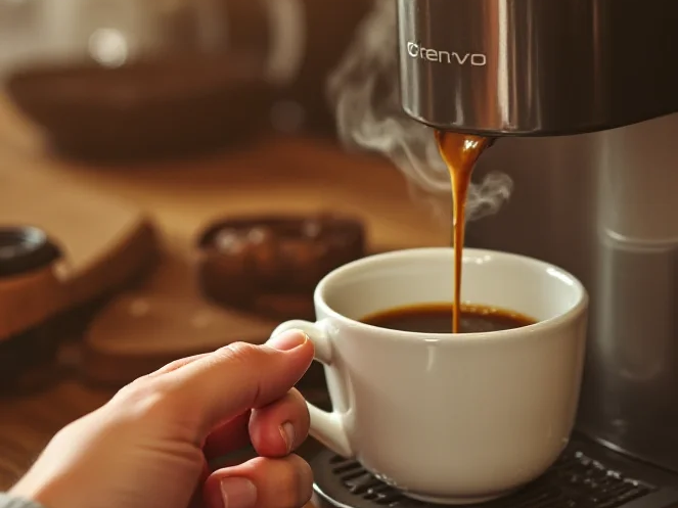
In terms of distance to the camera, between the spot at pixel (x=288, y=259) and the white ceramic mug the larger belongs to the spot at pixel (x=288, y=259).
The estimated distance from the spot at pixel (x=362, y=404) to the white ceramic mug near (x=448, y=377) is 4 centimetres.
From the lens, the coffee stream is about 72 centimetres away.
The spot at pixel (x=588, y=27) has a depth from the camera of 66 centimetres.
Between the spot at pixel (x=642, y=299) and the coffee stream near (x=461, y=179), the distance is 8 centimetres.
As far as I can tell, the spot at pixel (x=642, y=299) is 74 centimetres from the camera.
The spot at pixel (x=362, y=404) lies at roughly 70 centimetres from the camera.
